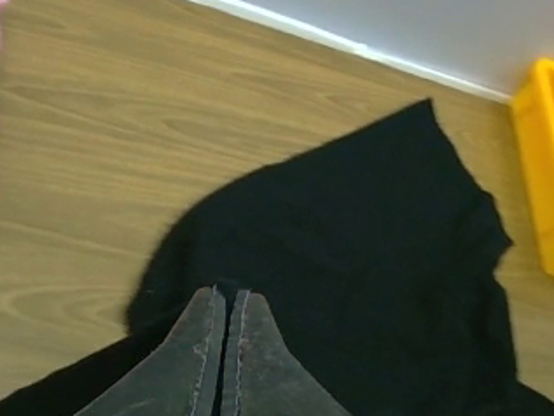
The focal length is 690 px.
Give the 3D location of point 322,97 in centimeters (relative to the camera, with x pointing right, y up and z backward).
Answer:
(4.3, 10.6, -66.4)

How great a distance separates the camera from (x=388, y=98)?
0.71 m

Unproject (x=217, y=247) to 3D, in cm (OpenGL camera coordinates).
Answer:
(-4.6, -3.1, -52.7)

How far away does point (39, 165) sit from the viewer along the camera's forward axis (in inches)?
19.47

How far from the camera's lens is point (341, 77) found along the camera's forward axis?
0.69m

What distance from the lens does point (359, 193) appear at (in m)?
0.62

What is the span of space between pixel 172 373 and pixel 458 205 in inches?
24.15

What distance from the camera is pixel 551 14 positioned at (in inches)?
27.92

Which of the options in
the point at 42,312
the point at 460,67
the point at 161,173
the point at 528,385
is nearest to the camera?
the point at 42,312

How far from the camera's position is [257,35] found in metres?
0.66

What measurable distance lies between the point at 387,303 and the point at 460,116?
0.27m

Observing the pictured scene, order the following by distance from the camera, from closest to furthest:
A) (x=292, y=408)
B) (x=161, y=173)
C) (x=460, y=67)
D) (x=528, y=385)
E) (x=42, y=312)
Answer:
(x=292, y=408)
(x=42, y=312)
(x=161, y=173)
(x=528, y=385)
(x=460, y=67)

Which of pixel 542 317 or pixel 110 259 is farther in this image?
pixel 542 317

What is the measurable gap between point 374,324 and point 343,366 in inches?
2.02

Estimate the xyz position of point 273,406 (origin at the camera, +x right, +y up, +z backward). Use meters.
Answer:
(0.000, -0.024, -0.082)

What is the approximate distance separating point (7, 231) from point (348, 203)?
289 mm

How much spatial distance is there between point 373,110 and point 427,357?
0.828 ft

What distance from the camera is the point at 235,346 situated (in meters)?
0.10

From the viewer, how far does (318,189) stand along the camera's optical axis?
0.60 meters

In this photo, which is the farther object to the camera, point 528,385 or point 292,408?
point 528,385

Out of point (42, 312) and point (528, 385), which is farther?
point (528, 385)

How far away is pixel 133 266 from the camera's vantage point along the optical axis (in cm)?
49.2

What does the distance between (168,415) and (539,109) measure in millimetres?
737
